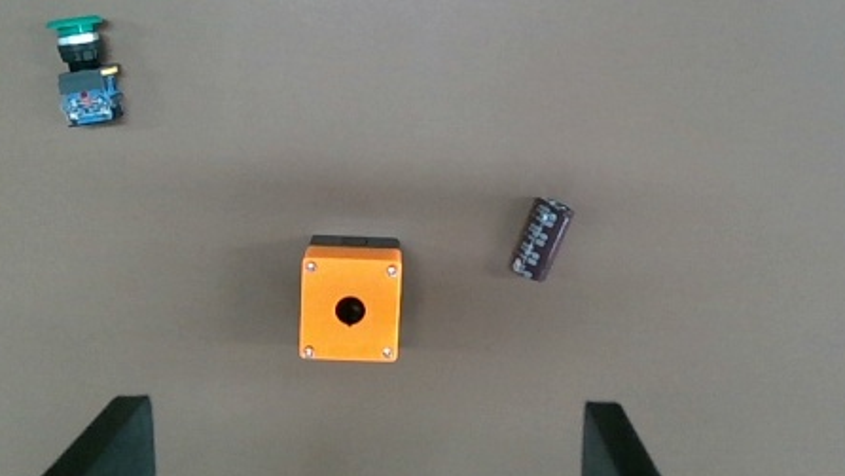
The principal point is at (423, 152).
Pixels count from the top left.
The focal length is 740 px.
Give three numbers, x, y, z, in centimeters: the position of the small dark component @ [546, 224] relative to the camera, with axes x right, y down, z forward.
(9.7, 5.6, 57.7)

